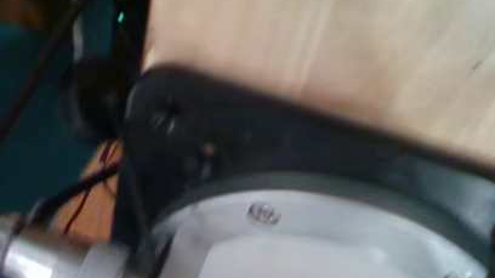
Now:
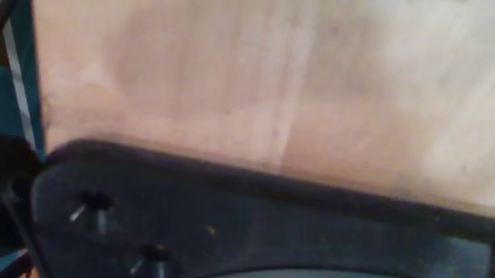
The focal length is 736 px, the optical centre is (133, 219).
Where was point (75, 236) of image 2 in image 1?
[152, 134]
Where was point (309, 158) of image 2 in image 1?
[320, 91]
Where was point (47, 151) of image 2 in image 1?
[145, 67]
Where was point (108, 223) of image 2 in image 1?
[176, 127]
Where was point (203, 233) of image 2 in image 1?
[241, 138]
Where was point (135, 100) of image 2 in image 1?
[210, 37]
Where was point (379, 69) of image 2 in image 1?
[370, 33]
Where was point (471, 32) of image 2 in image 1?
[428, 14]
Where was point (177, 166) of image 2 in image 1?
[231, 87]
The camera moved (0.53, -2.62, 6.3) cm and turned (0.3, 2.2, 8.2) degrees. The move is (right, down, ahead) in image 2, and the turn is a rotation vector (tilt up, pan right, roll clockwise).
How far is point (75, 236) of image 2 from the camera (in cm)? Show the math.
Match in image 1: (152, 134)
Lens distortion: small
Corrected for the turn = (152, 134) rotated by (-0.3, -2.2, -8.2) degrees = (112, 138)
Parallax in y = 138 - 236 = -98 px
Pixels from centre = 138 - 219 = -81 px
Depth = (focal length * move down - pixels from centre * move ahead) / parallax = (736 * (-2.62) - (-81) * 6.3) / (-98) = (-1928.32 - (-510.3)) / (-98) = -1418.02 / (-98) = 14.5 cm
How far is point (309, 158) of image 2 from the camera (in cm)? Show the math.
Match in image 1: (320, 91)
Lens distortion: small
Corrected for the turn = (320, 91) rotated by (-0.3, -2.2, -8.2) degrees = (270, 73)
Parallax in y = 73 - 158 = -85 px
Pixels from centre = 73 - 219 = -146 px
Depth = (focal length * move down - pixels from centre * move ahead) / parallax = (736 * (-2.62) - (-146) * 6.3) / (-85) = (-1928.32 - (-919.8)) / (-85) = -1008.52 / (-85) = 11.9 cm
